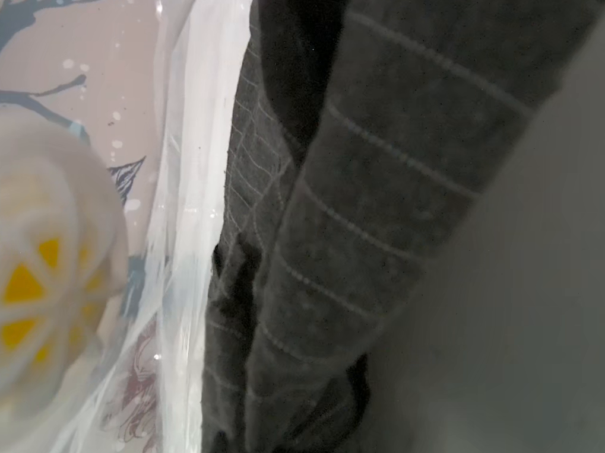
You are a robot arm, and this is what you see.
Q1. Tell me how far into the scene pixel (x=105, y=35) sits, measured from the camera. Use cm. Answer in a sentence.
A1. Pixel (x=105, y=35) is at a depth of 51.9 cm.

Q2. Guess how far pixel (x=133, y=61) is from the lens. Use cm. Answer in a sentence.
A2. Pixel (x=133, y=61) lies at roughly 53.9 cm from the camera.

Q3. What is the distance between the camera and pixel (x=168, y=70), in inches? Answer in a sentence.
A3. The depth of pixel (x=168, y=70) is 22.1 in.

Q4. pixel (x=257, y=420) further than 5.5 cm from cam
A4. yes

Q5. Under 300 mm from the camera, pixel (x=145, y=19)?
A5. no

